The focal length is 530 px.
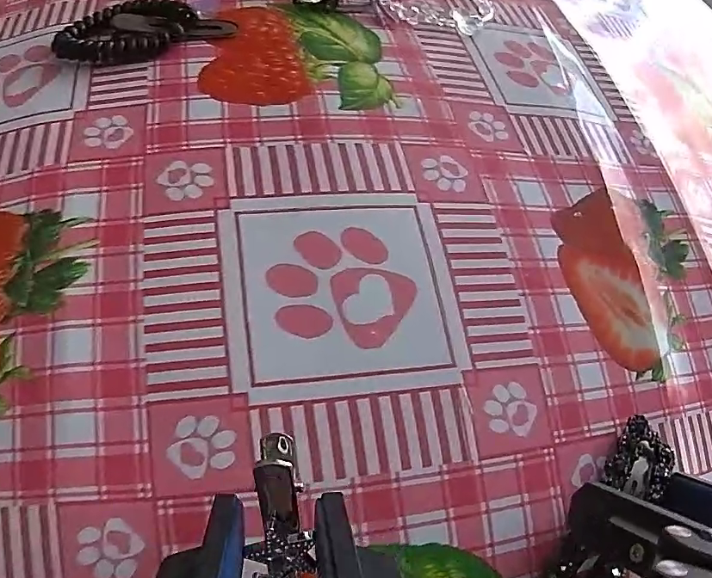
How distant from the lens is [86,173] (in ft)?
0.568

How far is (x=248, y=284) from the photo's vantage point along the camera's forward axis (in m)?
0.166

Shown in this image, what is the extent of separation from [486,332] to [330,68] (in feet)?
0.428

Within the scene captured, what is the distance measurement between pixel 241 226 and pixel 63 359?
72 millimetres

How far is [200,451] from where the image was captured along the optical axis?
5.53 inches

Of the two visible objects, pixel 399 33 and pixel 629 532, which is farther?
pixel 399 33

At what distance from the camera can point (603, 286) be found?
0.648ft

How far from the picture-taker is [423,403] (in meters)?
0.161

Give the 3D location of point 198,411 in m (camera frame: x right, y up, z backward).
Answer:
(-0.045, -0.035, -0.145)

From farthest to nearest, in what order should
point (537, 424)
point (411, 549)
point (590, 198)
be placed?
point (590, 198)
point (537, 424)
point (411, 549)

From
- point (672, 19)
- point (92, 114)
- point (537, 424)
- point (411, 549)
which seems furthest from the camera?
point (672, 19)

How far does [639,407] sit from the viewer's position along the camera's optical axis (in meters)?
0.178

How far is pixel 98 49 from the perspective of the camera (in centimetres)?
19.3

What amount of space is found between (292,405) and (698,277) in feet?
0.649

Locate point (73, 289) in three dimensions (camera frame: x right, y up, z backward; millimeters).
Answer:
(-89, 2, -153)

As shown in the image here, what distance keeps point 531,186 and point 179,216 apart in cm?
14.0

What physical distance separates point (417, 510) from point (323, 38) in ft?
0.666

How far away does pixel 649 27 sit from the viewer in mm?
327

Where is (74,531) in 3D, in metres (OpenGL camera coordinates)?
(-0.078, -0.067, -0.122)

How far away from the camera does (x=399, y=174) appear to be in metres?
0.199

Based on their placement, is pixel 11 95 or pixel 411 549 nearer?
pixel 411 549

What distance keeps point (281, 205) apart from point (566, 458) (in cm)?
12.9

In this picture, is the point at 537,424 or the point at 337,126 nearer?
the point at 537,424
